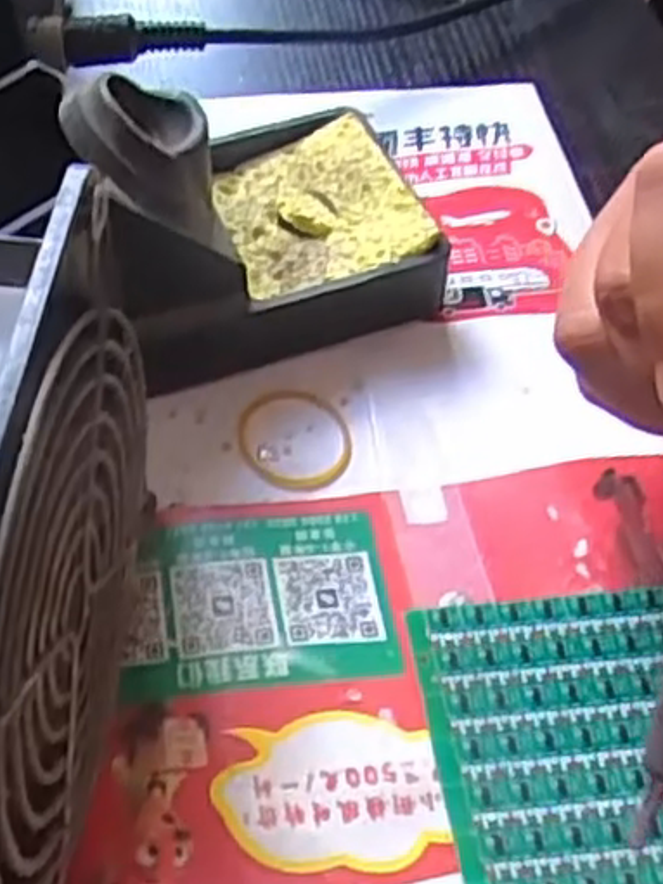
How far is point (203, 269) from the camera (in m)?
0.27
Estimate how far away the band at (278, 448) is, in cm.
29.8
